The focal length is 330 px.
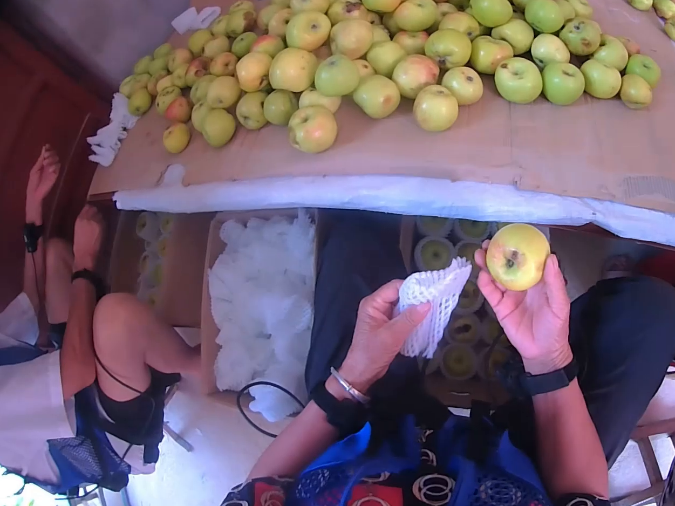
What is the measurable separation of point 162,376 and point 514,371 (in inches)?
27.97

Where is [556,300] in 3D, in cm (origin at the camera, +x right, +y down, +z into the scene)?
(20.1, 4.3, 25.6)

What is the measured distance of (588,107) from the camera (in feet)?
1.149

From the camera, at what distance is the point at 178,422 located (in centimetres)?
91.6

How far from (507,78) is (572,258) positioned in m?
0.521

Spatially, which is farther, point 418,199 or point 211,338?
point 211,338

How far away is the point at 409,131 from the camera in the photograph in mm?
424

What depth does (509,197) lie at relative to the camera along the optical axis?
361 millimetres

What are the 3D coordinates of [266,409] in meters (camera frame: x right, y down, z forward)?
(-0.140, 0.268, 0.535)

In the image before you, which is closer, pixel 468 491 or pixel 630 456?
pixel 468 491

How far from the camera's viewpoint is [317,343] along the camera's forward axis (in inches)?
18.30

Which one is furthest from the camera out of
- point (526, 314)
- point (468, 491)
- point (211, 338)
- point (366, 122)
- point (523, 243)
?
point (211, 338)

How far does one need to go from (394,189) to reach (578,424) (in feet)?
1.174

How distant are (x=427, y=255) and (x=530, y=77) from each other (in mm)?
419

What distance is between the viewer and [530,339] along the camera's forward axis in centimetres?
28.5

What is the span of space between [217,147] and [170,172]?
0.135m

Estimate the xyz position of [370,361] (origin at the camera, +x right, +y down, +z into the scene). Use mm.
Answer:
(31, 110, 323)

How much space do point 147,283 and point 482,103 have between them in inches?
36.94

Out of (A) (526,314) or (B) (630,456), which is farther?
(B) (630,456)

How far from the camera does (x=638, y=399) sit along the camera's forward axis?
8.65 inches

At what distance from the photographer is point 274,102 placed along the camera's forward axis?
1.497ft

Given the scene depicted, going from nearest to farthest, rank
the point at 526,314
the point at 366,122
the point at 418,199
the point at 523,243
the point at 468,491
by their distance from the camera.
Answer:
the point at 468,491 → the point at 523,243 → the point at 526,314 → the point at 418,199 → the point at 366,122

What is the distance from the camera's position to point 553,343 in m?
0.263
